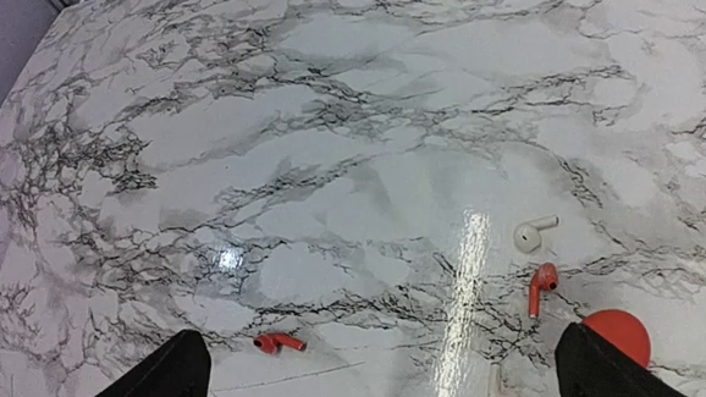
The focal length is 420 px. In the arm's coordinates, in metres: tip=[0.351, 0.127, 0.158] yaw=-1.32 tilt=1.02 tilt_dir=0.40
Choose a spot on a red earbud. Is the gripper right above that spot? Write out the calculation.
Red earbud: at (546, 279)
Going straight down, the gripper lands at: (444, 366)
Gap right in the image ≈ 0.063 m
Gap up in the image ≈ 0.043 m
Image right, in the arm's axes = (cos(yaw), sin(yaw)) = (cos(-1.32), sin(-1.32)) = (0.248, -0.969)
Image up, in the arm's axes = (-sin(yaw), cos(yaw)) = (0.969, 0.248)
Move = gap right × image right + gap up × image up = 0.063 × (0.248, -0.969) + 0.043 × (0.969, 0.248) = (0.057, -0.050) m
Target = tip + move = (0.351, 0.127) + (0.057, -0.050) = (0.408, 0.077) m
Distance to move = √(0.057² + (-0.050)²) = 0.076 m
Lined up (within 0.02 m)? 0.076 ≥ 0.02, so no
